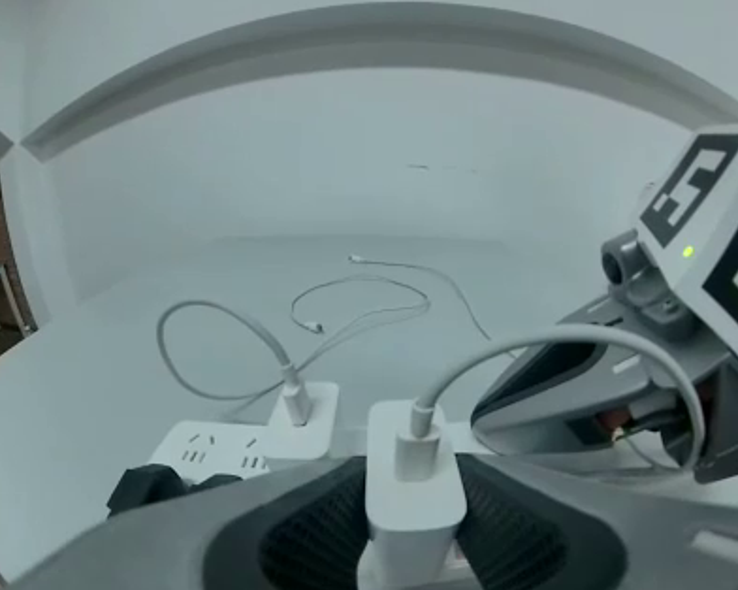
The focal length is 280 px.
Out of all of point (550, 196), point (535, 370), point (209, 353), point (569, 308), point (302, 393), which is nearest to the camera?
point (302, 393)

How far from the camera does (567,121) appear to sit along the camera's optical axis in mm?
785

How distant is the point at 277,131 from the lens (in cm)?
99.6

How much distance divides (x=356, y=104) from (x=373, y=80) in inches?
4.06

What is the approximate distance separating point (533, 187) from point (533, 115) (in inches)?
10.03

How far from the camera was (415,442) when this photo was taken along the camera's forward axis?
0.09m

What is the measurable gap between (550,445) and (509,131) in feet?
3.46

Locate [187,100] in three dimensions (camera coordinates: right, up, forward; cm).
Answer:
(-77.6, 81.8, 100.2)

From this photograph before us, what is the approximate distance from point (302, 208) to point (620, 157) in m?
1.23

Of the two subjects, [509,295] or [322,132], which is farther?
[322,132]

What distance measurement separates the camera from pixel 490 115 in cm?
84.3

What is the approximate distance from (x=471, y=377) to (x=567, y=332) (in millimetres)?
206

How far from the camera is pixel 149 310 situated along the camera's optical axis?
18.27 inches

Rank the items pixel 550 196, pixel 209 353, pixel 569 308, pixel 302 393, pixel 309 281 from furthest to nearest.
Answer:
pixel 550 196 → pixel 309 281 → pixel 569 308 → pixel 209 353 → pixel 302 393

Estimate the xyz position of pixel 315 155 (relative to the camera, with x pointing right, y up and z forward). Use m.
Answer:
(-0.203, 0.511, 1.006)

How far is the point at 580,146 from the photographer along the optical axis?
2.631 ft

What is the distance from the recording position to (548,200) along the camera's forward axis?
90.1 centimetres

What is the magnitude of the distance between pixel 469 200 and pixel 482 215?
74 mm

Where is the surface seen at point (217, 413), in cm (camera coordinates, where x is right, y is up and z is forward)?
(-14.0, -10.4, 23.4)

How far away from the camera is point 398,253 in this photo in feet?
2.39

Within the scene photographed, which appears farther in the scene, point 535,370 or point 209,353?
point 209,353

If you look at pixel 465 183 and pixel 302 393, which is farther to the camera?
pixel 465 183

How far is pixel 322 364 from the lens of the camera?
0.983 ft
